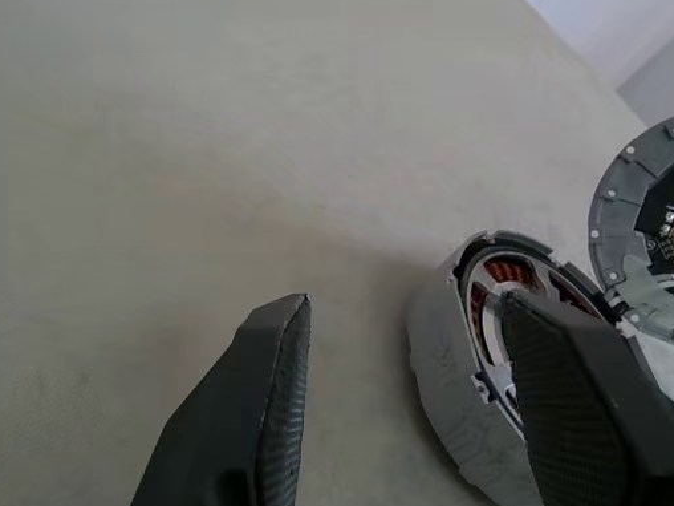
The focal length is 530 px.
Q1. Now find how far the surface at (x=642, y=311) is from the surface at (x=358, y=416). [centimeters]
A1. Around 10.9 centimeters, point to point.

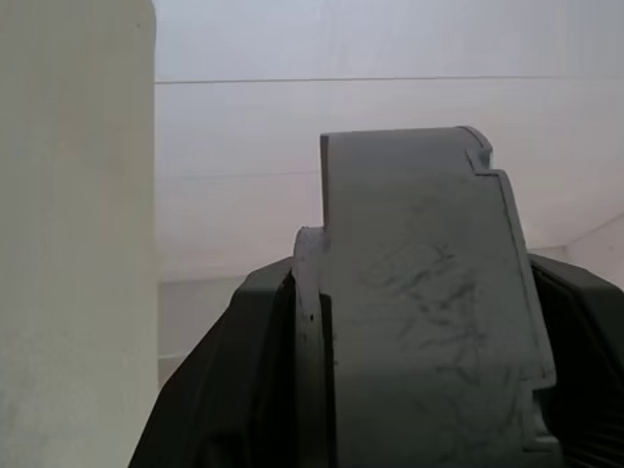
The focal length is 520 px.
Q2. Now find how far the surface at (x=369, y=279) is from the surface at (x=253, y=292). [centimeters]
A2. Around 1.8 centimeters, point to point.

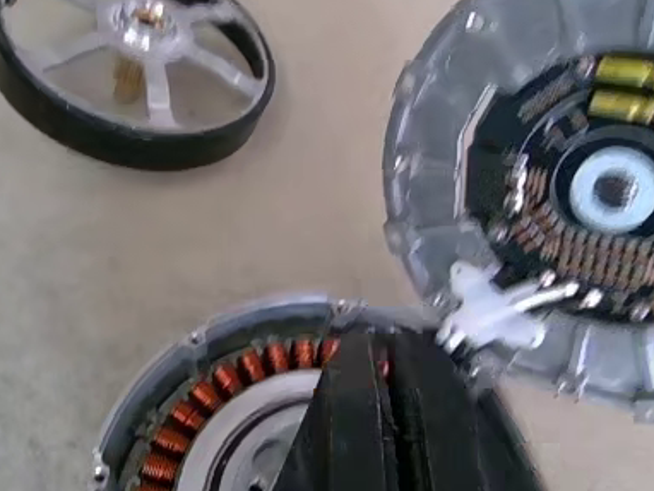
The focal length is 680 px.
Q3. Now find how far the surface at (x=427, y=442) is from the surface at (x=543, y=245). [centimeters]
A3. Around 7.6 centimeters, point to point.

